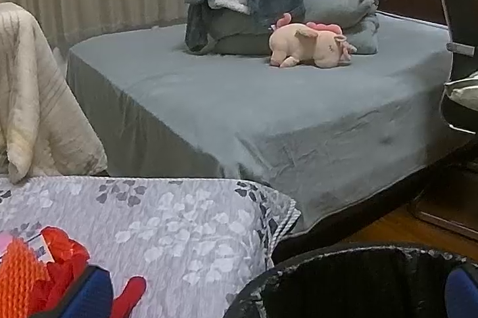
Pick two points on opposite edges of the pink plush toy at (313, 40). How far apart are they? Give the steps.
Actual size ≈ 28.0 cm
Edge pixels: (269, 40), (347, 41)
Size in pixels = √((347 - 269)² + (41 - 40)²) = 78 px
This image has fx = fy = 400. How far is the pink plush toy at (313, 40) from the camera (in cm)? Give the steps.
Distance = focal length · actual size / size in pixels = 400 · 28.0 / 78 = 143.6 cm
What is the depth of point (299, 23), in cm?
153.2
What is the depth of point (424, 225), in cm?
132.8
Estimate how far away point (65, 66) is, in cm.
240.1
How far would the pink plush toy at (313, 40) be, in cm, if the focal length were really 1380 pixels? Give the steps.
Distance = focal length · actual size / size in pixels = 1380 · 28.0 / 78 = 495.4 cm
